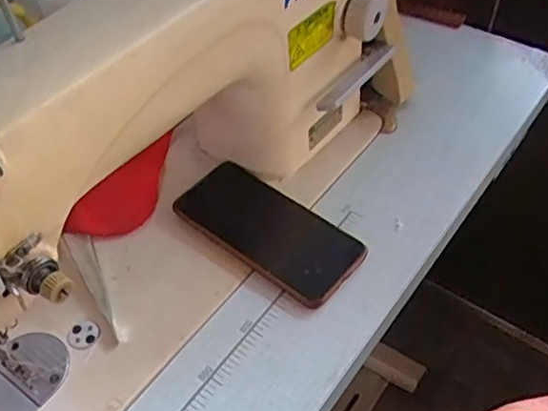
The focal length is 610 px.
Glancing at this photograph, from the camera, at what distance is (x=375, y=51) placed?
0.587m

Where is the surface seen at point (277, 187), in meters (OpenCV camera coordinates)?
(0.003, -0.016, 0.545)

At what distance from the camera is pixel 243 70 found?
1.497ft

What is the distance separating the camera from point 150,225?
0.533 m

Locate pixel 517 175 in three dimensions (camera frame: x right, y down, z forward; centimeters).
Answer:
(36.4, -4.4, 91.4)

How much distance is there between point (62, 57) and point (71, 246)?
0.702ft

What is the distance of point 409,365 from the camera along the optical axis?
1091 mm

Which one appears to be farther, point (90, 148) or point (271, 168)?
point (271, 168)

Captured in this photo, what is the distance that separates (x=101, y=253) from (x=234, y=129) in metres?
0.156

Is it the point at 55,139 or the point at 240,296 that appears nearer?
the point at 55,139

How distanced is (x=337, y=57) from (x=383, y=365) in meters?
0.719

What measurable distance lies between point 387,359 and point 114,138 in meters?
0.856

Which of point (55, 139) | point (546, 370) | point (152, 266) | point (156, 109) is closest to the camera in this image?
point (55, 139)

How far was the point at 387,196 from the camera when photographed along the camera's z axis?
1.811 feet

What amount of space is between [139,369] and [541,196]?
0.724 meters

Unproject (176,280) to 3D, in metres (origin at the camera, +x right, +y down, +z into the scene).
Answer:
(-0.080, 0.062, 0.500)

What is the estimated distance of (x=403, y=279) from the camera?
494 mm

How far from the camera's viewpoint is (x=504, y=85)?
26.28 inches

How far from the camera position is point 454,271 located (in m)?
1.233

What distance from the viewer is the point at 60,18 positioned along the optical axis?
14.69 inches

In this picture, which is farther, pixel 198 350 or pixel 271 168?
pixel 271 168

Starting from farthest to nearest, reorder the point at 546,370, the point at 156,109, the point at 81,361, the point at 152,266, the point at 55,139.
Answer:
the point at 546,370, the point at 152,266, the point at 81,361, the point at 156,109, the point at 55,139

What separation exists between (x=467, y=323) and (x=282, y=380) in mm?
864
